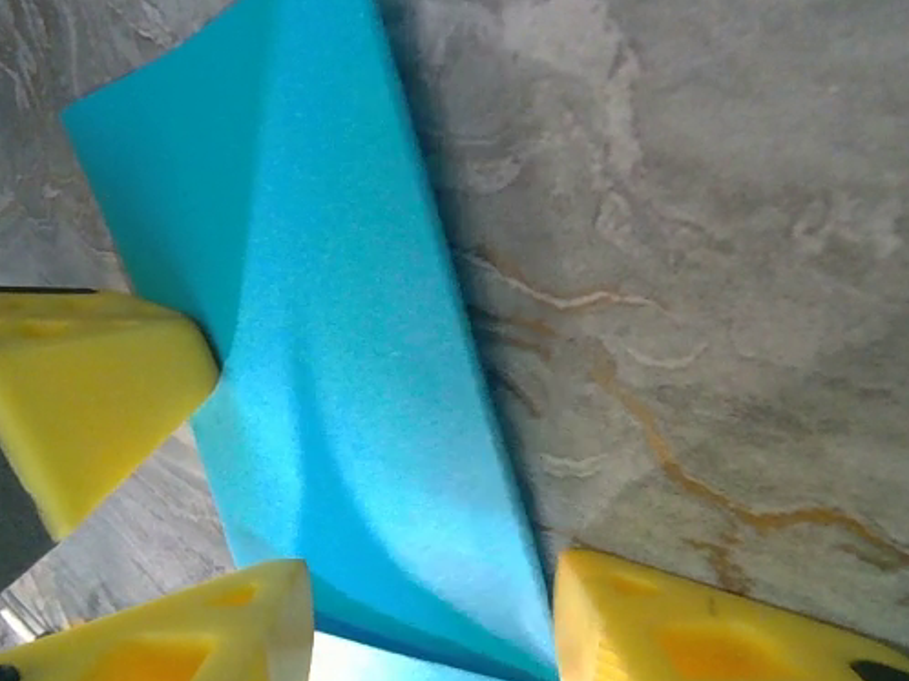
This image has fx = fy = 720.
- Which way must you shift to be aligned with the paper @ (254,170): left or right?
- left
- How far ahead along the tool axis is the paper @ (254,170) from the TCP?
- 3.5 cm
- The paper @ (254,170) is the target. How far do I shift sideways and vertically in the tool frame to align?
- left by 2.6 cm, then up by 4.7 cm
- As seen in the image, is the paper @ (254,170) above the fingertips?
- yes
